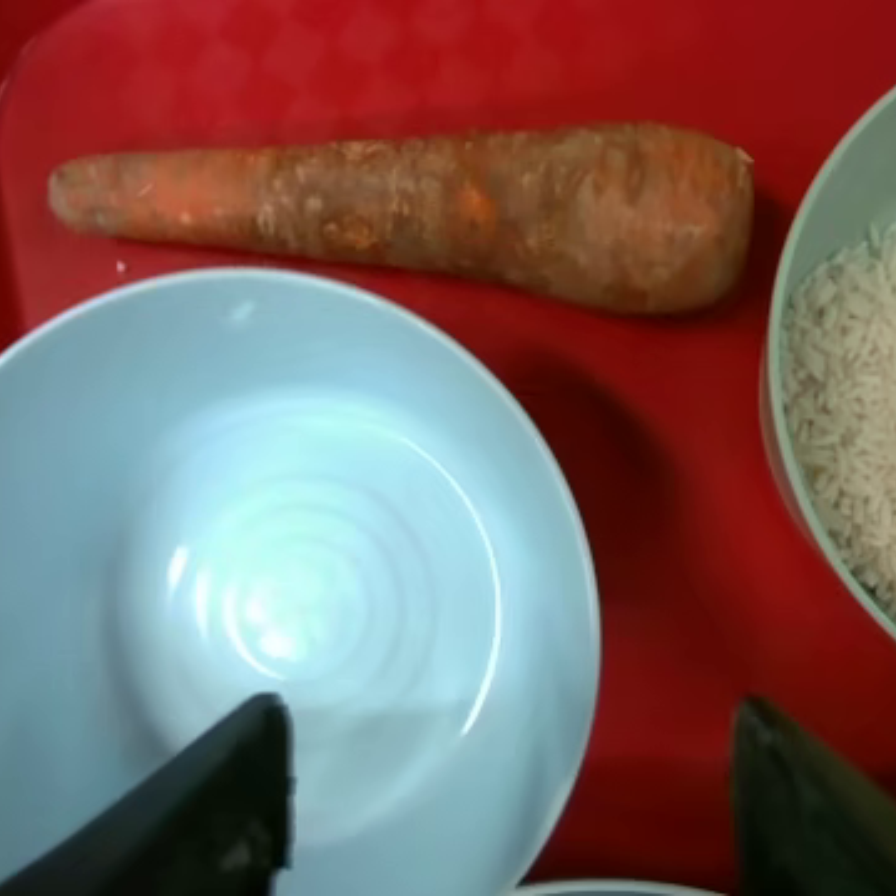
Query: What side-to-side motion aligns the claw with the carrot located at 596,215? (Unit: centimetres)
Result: 1.5 cm right.
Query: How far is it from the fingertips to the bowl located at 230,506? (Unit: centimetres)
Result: 10.3 cm.
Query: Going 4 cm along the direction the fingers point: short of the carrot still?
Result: Yes.
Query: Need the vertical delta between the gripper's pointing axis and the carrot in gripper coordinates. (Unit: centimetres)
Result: 4.6 cm up.
